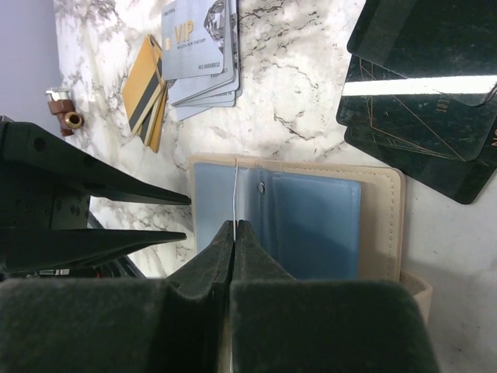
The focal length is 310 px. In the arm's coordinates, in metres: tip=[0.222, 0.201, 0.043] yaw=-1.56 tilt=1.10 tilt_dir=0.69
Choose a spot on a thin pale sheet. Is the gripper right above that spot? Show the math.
Thin pale sheet: pixel (235, 186)
Where the gripper would land: (258, 224)
Gap right in the image ≈ -0.016 m
Gap up in the image ≈ 0.018 m
Image right, in the arm's axes = (cos(yaw), sin(yaw)) = (cos(-1.56), sin(-1.56)) = (0.011, -1.000)
Image up, in the arm's axes = (-sin(yaw), cos(yaw)) = (1.000, 0.011)
Move = gap right × image right + gap up × image up = -0.016 × (0.011, -1.000) + 0.018 × (1.000, 0.011) = (0.018, 0.016) m
Goal = tip + move = (0.222, 0.201) + (0.018, 0.016) = (0.240, 0.217) m
Distance to move = √(0.018² + 0.016²) = 0.024 m
Lined up (within 0.02 m)? 0.024 ≥ 0.02, so no
